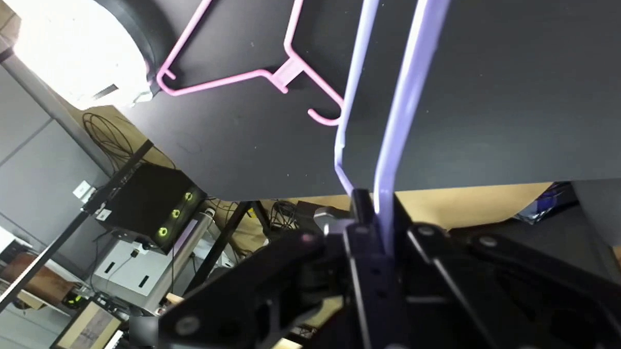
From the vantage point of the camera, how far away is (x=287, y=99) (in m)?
0.462

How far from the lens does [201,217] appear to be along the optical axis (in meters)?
2.674

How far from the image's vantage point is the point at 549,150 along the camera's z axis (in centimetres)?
37.2

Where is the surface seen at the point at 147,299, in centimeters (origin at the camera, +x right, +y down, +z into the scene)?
(-102.4, 78.2, 235.9)

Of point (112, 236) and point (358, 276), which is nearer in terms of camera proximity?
point (358, 276)

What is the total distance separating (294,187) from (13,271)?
2.868 meters

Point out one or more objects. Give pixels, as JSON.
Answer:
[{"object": "hanger", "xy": [408, 89]}]

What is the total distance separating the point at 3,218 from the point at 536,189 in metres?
2.770

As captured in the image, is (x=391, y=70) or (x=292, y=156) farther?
(x=292, y=156)

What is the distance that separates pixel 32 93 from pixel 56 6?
7.841 feet

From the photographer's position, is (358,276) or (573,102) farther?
(573,102)

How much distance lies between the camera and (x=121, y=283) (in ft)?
8.134

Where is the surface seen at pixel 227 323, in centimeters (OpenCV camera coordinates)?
(-1.9, 3.4, 8.6)

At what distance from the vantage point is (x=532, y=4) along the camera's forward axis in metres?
0.283

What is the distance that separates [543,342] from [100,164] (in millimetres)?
3193

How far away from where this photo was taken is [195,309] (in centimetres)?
8.9

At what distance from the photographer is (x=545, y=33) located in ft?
0.965

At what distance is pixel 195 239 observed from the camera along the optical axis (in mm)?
2624
